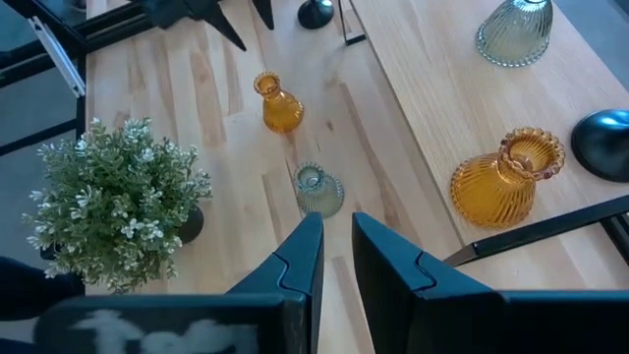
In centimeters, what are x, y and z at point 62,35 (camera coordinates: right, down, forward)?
(-50.1, -28.0, 63.6)

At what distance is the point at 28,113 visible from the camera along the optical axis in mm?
1609

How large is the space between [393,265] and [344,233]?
38.8 centimetres

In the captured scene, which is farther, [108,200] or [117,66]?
[117,66]

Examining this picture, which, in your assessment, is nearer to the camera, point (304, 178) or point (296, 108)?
point (304, 178)

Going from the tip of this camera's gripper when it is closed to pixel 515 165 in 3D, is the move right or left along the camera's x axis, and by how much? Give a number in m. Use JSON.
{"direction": "right", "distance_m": 0.128}

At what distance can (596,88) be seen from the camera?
12.02 inches

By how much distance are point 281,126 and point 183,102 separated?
210mm

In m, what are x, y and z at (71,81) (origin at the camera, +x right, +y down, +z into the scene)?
(-0.490, -0.192, 0.644)

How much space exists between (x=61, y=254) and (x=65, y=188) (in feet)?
0.225

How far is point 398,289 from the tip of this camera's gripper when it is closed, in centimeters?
4.2

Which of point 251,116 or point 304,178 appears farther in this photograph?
point 251,116

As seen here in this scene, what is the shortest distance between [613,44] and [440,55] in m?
1.504

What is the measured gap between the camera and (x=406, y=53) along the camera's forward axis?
1.181 feet

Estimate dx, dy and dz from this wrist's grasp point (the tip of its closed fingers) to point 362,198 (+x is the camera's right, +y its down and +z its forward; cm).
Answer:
(6.1, 1.4, 35.5)

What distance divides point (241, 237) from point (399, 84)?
1.010ft

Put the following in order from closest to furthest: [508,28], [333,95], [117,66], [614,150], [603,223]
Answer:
[614,150] → [508,28] → [603,223] → [333,95] → [117,66]

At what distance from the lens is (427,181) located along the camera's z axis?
0.454 metres

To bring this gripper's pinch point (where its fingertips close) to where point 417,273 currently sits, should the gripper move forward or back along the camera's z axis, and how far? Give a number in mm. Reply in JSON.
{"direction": "back", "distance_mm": 43}

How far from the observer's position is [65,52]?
637 millimetres

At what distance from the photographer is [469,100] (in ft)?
1.070

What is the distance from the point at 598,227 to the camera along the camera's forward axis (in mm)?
393

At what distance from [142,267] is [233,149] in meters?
0.238

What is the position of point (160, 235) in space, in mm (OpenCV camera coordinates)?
(-153, 60, 322)

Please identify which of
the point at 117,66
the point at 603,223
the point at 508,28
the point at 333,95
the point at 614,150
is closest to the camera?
the point at 614,150

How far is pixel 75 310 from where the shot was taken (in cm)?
3.4

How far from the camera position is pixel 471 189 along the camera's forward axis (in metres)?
0.274
